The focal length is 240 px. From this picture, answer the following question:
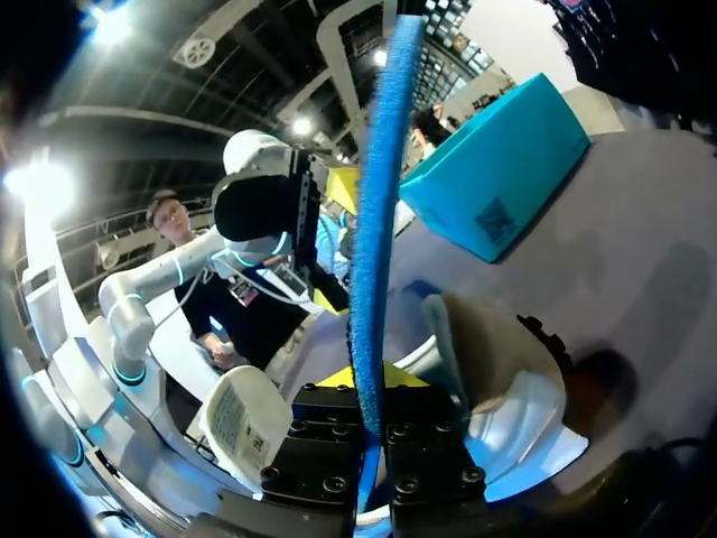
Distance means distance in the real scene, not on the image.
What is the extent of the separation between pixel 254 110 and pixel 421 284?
20.855ft

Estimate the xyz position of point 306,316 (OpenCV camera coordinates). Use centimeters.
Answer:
(-30.9, 18.7, 103.3)

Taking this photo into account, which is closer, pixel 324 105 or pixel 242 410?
pixel 242 410

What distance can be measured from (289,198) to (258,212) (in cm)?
3.3

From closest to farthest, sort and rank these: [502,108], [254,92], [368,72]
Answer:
[502,108] → [254,92] → [368,72]

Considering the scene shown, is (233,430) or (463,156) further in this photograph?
(463,156)

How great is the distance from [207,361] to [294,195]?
3.383 metres

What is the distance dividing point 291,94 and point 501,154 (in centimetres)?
662.2

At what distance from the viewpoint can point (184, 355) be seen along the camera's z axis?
2166mm

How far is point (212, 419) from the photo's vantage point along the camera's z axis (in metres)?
0.073

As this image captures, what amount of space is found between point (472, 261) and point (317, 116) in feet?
23.923

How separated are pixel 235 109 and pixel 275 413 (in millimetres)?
6279

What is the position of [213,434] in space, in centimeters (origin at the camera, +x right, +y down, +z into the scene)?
(-6.9, 6.8, 6.6)

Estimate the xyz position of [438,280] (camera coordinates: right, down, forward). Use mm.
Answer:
(104, 8, 371)

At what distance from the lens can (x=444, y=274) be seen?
1.220 feet

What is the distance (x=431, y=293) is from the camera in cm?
36.2

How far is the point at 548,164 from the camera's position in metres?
0.232

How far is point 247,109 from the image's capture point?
4020mm

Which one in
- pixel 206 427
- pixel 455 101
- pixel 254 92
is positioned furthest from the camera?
pixel 455 101

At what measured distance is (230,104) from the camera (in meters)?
3.553

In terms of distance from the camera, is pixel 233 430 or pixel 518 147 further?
pixel 518 147

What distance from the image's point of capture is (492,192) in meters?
0.248

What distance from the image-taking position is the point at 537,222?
0.817 feet
